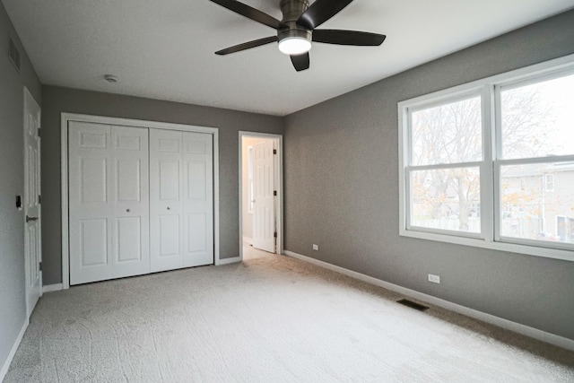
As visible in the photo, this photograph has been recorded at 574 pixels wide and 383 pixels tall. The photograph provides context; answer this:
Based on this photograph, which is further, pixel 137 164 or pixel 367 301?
pixel 137 164

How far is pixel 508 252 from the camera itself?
2.70 m

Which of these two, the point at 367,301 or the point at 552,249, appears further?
the point at 367,301

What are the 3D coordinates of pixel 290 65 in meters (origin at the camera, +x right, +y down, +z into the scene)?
(0.03, -1.36, 3.31)

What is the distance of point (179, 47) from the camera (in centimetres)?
286

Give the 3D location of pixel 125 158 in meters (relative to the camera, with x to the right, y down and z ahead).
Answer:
(-2.25, -0.46, 4.28)

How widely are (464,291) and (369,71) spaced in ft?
8.31

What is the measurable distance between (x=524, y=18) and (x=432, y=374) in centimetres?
276

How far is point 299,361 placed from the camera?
2213 mm

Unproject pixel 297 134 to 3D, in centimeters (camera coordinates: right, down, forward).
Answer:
(18, -98, 533)

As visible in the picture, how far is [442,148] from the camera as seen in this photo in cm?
326

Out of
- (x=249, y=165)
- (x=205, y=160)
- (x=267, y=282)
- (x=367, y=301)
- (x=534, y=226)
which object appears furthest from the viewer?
(x=249, y=165)

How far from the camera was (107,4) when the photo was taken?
220 centimetres

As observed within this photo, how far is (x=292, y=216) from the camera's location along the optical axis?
547 cm

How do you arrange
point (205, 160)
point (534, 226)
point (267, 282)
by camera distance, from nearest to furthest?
point (534, 226) < point (267, 282) < point (205, 160)

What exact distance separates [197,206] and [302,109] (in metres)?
2.34

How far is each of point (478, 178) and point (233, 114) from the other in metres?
3.69

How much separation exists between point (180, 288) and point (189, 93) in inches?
102

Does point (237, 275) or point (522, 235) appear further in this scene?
point (237, 275)

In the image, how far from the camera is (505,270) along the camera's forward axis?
2.71m

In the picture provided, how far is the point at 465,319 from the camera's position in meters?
2.86

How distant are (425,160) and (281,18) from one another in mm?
2126

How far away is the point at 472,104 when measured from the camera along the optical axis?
300 centimetres
